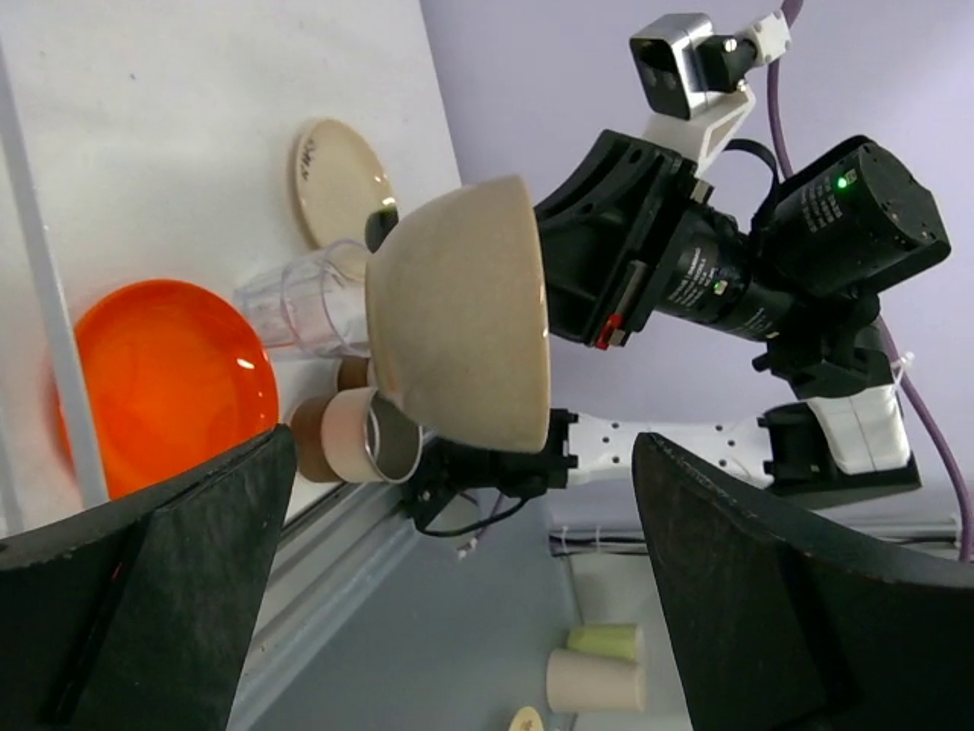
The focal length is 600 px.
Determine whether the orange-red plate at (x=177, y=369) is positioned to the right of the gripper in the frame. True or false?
false

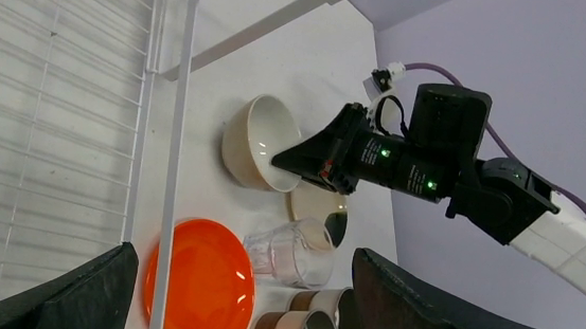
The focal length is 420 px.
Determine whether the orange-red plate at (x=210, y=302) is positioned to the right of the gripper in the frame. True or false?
false

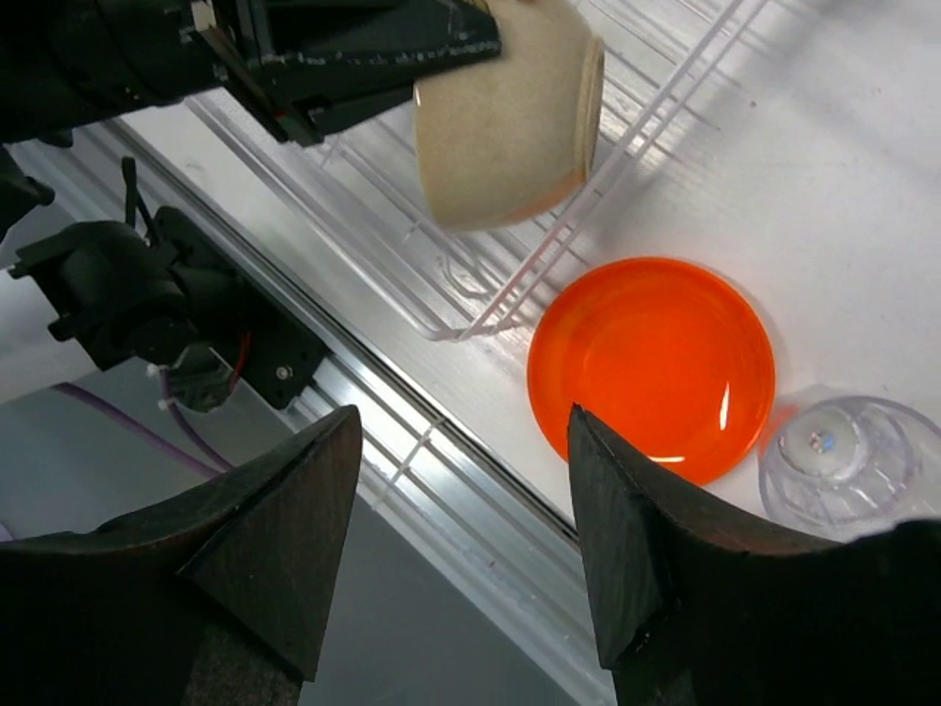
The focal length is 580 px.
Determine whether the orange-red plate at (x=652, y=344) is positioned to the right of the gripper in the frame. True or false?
true

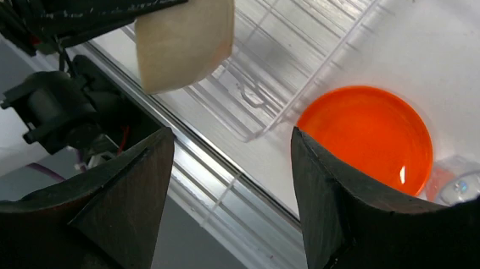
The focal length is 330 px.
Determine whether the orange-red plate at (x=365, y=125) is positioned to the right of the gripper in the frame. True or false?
true

